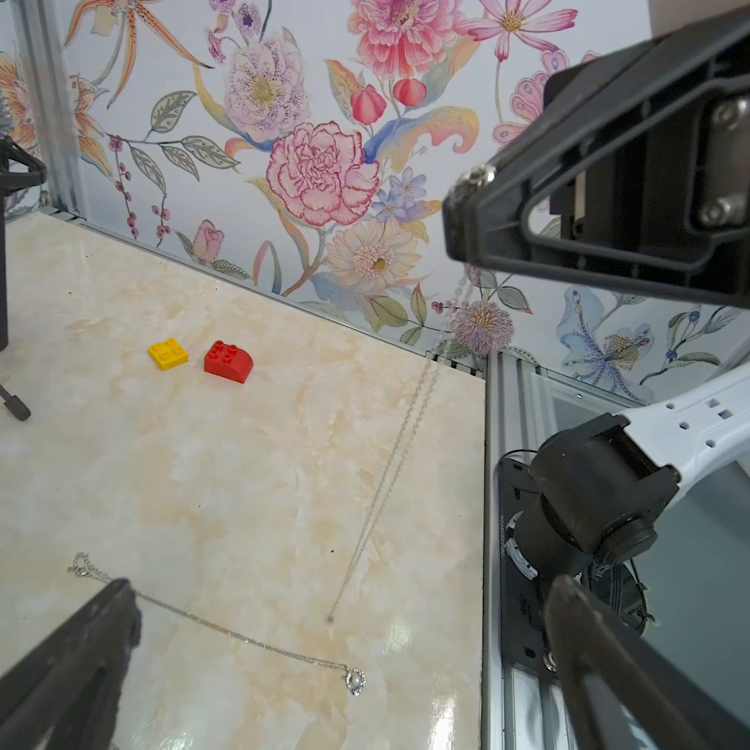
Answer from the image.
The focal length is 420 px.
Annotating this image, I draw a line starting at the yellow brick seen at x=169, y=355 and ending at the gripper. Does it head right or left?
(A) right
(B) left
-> A
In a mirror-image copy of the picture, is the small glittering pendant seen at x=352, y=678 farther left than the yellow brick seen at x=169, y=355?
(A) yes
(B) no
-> A
